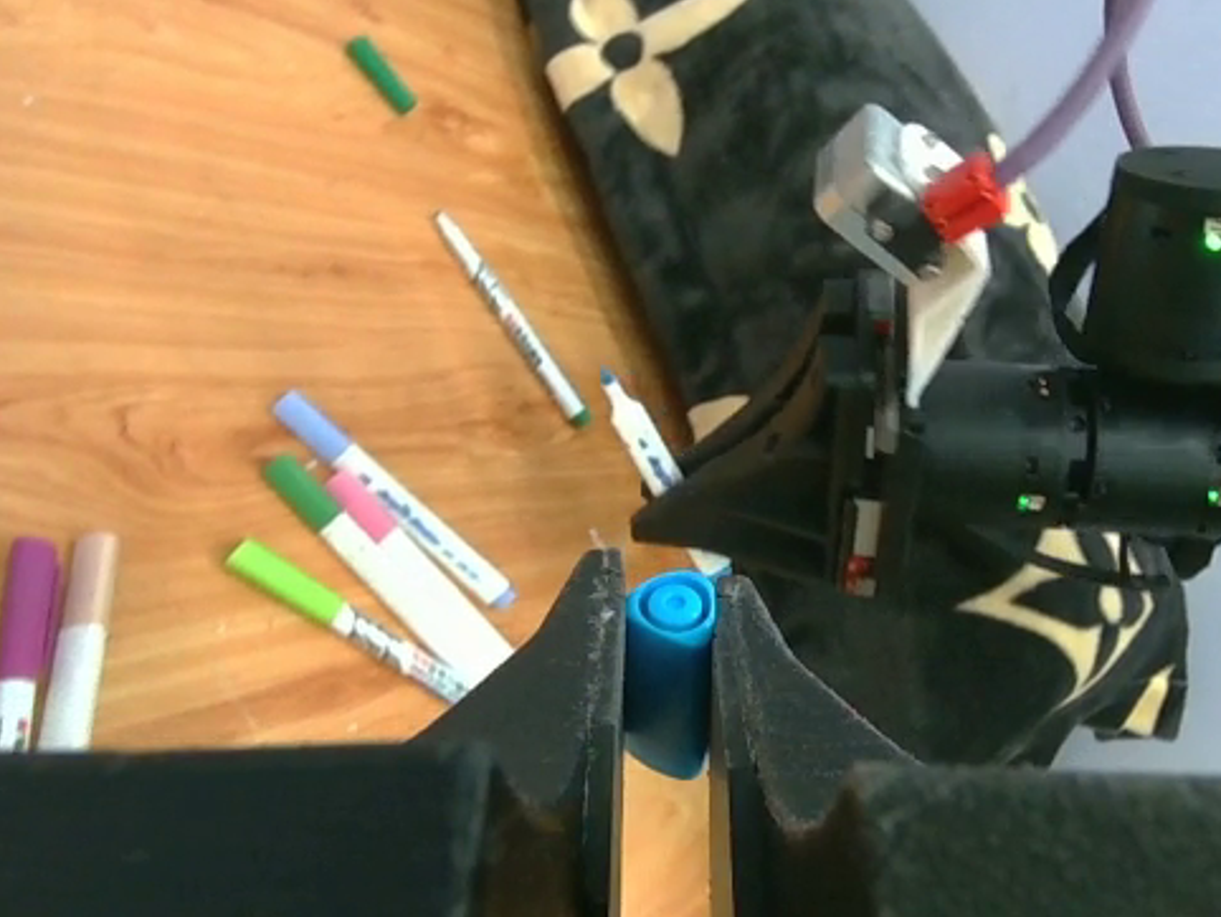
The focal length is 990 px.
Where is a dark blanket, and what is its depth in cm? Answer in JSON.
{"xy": [715, 24], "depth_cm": 56.8}
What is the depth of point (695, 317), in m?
0.57
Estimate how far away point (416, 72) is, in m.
0.55
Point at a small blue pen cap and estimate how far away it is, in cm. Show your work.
Location: (670, 609)
Endpoints: (665, 773), (672, 573)
Size in pixels = √((672 − 665)² + (773 − 573)²) = 200 px
Physical size ≈ 2.5 cm
Distance from the camera = focal length × physical size / size in pixels = 990 × 2.5 / 200 = 12.4 cm
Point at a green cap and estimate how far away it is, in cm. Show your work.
Location: (287, 474)
Endpoints: (271, 460), (330, 519)
Size in pixels = √((330 − 271)² + (519 − 460)²) = 83 px
Physical size ≈ 3.0 cm
Distance from the camera = focal length × physical size / size in pixels = 990 × 3.0 / 83 = 35.8 cm
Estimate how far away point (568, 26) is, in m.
0.61
